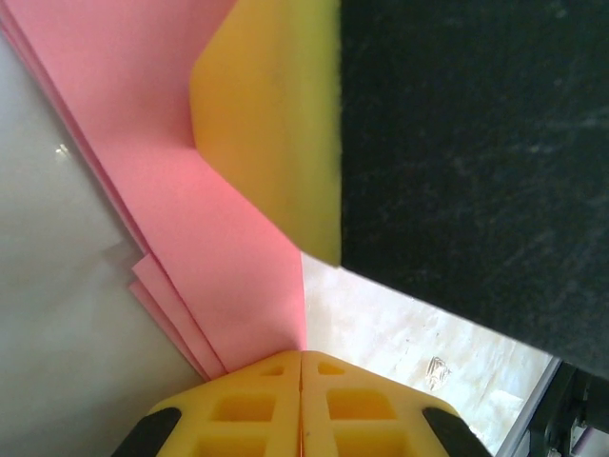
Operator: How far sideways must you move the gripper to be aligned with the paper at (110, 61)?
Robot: left by 3.0 cm
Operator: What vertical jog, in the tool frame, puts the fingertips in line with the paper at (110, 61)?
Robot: up by 7.0 cm
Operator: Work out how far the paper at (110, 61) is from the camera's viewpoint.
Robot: approximately 5.8 cm
